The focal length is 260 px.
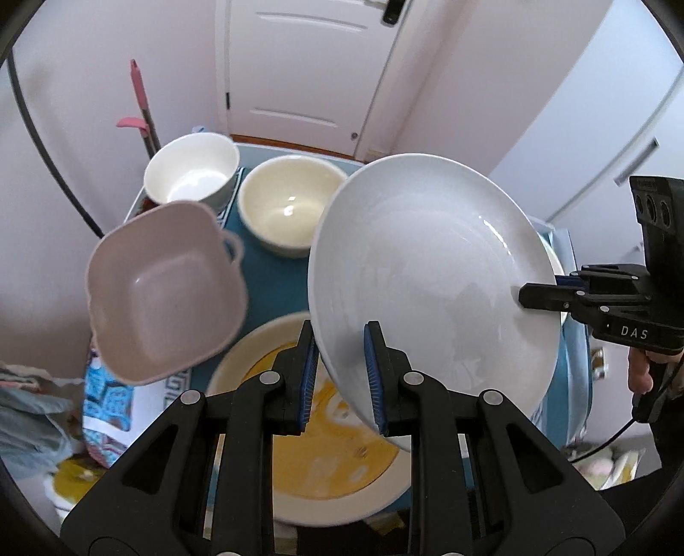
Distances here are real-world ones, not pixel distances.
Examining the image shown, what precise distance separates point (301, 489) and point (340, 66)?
1370 millimetres

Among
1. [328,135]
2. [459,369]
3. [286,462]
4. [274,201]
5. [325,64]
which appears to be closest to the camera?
[459,369]

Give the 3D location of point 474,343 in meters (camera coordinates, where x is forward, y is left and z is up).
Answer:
(0.152, -0.087, -0.047)

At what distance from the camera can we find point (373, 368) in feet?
0.292

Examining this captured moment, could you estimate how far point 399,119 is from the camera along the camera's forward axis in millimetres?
1154

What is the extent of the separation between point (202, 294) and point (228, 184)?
131 mm

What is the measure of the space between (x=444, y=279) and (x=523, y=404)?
0.105m

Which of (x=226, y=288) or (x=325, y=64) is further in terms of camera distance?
(x=325, y=64)

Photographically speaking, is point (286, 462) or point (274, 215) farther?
point (274, 215)

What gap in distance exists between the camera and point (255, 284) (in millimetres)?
274

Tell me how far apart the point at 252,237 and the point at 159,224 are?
0.366 feet

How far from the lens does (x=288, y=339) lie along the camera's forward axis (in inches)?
9.29

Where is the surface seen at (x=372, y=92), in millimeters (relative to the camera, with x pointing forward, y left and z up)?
(1041, -151, 861)

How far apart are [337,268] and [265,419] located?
87 millimetres

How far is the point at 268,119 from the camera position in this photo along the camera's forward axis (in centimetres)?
125.4

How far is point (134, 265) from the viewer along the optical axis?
227mm

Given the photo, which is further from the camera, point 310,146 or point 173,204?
point 310,146

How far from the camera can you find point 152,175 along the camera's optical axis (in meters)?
0.240

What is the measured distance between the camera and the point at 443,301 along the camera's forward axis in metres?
0.158

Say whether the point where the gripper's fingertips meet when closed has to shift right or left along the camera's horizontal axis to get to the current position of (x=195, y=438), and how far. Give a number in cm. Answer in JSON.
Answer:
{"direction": "left", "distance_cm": 3.8}

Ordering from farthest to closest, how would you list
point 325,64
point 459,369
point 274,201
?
point 325,64
point 274,201
point 459,369

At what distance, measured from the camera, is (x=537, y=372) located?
13.8 cm

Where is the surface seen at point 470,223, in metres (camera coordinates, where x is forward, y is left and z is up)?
(0.166, -0.090, 0.034)

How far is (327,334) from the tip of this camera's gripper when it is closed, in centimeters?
1.8

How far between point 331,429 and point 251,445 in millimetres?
205

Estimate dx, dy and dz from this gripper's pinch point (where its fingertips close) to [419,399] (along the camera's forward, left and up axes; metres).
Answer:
(-0.063, -0.023, -0.002)

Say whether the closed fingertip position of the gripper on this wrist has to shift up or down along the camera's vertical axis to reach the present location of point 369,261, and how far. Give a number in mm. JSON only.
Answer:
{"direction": "up", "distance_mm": 41}
